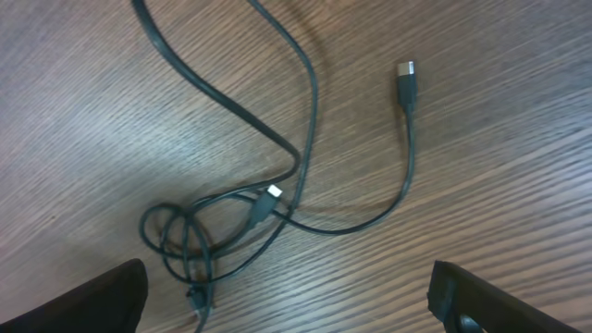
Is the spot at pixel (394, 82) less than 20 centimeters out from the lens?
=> Yes
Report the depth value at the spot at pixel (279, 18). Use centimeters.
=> 17.4 centimeters, roughly.
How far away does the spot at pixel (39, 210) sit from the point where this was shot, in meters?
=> It's roughly 0.252 meters from the lens.
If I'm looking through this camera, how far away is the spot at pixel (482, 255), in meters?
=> 0.195 meters, roughly.
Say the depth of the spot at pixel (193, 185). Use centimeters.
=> About 21.8 centimeters.
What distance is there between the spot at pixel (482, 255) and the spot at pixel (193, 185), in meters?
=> My estimate is 0.203 meters.
